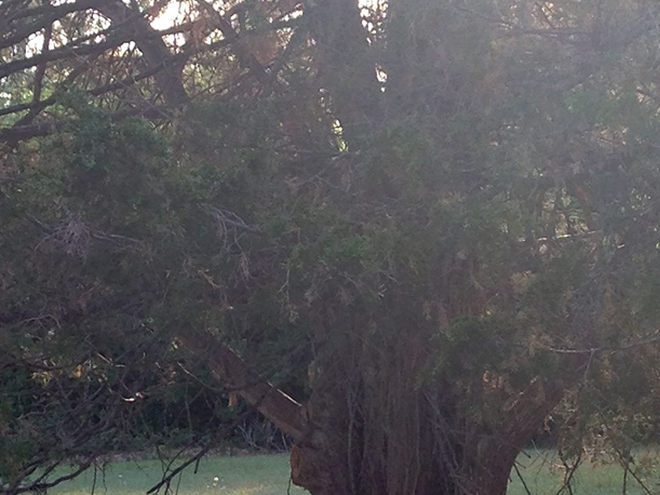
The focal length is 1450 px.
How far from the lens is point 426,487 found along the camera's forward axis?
689cm

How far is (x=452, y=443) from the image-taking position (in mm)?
6753

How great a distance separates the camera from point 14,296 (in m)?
5.67

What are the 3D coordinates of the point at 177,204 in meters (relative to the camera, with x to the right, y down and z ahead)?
(-0.56, -0.15, 5.49)

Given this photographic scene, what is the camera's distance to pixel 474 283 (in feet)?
18.7

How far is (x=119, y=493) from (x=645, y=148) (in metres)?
5.09

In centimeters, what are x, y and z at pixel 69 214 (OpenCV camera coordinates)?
(-96, -12, 548)

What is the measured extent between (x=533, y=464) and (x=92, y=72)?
4.26m

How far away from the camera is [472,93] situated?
586 centimetres

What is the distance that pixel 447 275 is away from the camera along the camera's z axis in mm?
5695

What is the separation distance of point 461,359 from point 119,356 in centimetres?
170

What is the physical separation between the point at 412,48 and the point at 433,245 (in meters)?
0.92

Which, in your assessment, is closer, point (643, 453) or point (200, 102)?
point (200, 102)

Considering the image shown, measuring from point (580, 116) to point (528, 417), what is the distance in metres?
1.52

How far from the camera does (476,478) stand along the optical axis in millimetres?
6735

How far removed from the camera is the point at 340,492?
23.0 feet

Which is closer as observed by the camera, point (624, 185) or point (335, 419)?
point (624, 185)

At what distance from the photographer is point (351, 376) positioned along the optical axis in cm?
652

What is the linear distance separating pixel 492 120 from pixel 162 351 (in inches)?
69.1

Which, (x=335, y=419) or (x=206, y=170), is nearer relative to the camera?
(x=206, y=170)

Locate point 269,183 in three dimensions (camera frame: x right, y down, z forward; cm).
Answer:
(-23, -25, 575)
